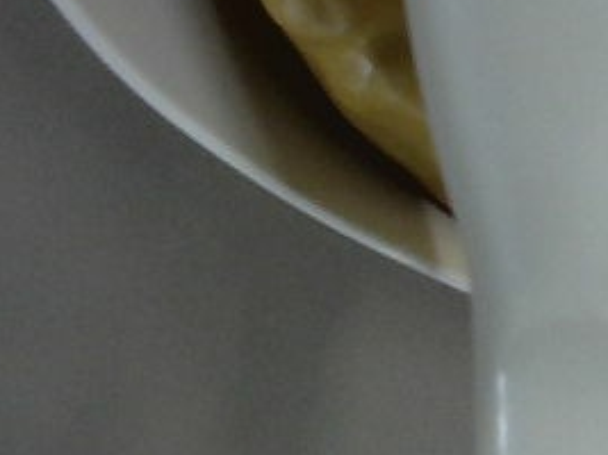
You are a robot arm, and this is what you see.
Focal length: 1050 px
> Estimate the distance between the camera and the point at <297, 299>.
approx. 266 millimetres
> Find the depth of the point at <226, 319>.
approx. 272 millimetres
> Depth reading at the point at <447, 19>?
approx. 112 millimetres
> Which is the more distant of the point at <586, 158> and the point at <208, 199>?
the point at <208, 199>
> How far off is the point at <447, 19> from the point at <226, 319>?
approx. 170 millimetres
